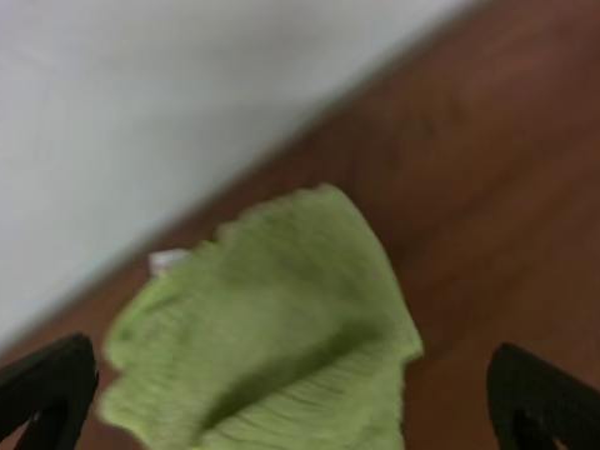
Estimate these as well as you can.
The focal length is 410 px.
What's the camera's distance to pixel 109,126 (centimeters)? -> 20.8 centimeters
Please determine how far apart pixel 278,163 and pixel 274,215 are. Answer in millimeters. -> 69 millimeters
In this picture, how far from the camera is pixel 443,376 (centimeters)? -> 19.9 centimeters
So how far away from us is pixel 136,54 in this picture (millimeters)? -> 191 millimeters
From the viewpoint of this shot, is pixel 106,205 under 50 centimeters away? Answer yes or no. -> yes
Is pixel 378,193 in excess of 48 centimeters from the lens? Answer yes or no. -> no
